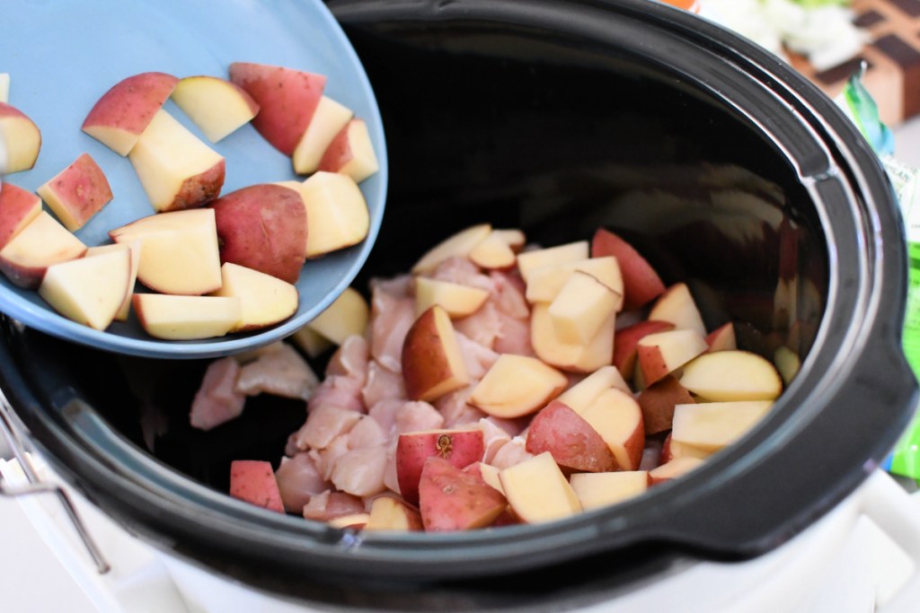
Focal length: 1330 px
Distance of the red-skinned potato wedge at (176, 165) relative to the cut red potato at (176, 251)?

1.3 inches

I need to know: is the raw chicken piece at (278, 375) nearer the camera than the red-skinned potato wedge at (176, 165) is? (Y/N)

N

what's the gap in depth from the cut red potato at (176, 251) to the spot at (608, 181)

3.3 inches

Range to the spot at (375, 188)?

20.0 inches

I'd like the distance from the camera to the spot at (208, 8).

20.0 inches

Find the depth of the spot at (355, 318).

21.9 inches

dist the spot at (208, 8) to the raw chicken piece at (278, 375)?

5.7 inches

